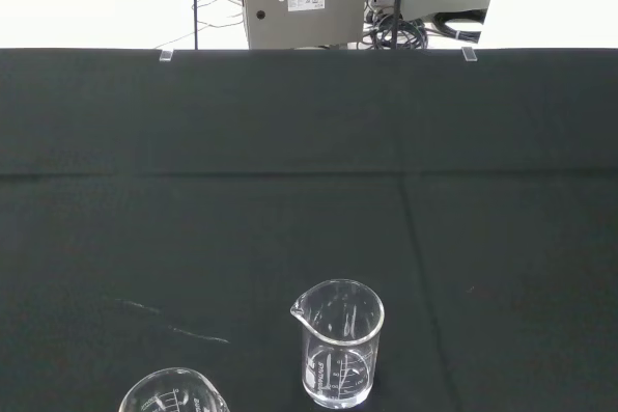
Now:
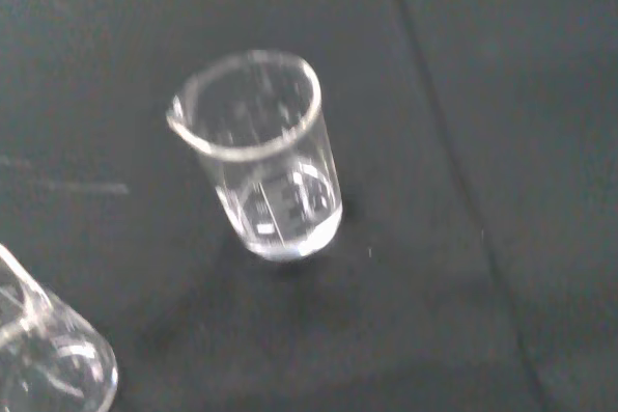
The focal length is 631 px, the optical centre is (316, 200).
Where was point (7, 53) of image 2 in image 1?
[139, 223]
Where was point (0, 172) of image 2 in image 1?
[137, 312]
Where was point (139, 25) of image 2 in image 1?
[236, 222]
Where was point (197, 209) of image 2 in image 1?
[276, 363]
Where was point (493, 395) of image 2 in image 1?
out of view
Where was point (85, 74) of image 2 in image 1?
[197, 250]
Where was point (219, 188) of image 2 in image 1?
[311, 357]
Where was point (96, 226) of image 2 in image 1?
[206, 363]
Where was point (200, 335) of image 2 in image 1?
out of view
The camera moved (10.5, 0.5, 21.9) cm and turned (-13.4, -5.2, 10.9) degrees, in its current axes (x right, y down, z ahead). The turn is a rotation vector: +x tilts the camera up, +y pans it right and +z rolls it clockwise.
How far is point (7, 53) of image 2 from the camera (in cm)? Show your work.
Same point in image 1: (139, 223)
Lens distortion: small
With the camera's turn undone = (139, 223) rotated by (13.4, 5.2, -10.9) degrees = (191, 103)
Parallax in x = 191 - 7 = 184 px
Pixels from centre = 191 - 316 = -125 px
Depth = (focal length · move right - pixels from centre · move ahead) / parallax = (631 · 10.5 - (-125) · 21.9) / 184 = (6625.5 - (-2737.5)) / 184 = 9363 / 184 = 50.9 cm
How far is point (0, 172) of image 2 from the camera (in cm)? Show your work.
Same point in image 1: (137, 312)
Lens distortion: small
With the camera's turn undone = (137, 312) rotated by (13.4, 5.2, -10.9) degrees = (210, 188)
Parallax in x = 210 - 0 = 210 px
Pixels from centre = 210 - 316 = -106 px
Depth = (focal length · move right - pixels from centre · move ahead) / parallax = (631 · 10.5 - (-106) · 21.9) / 210 = (6625.5 - (-2321.4)) / 210 = 8946.9 / 210 = 42.6 cm
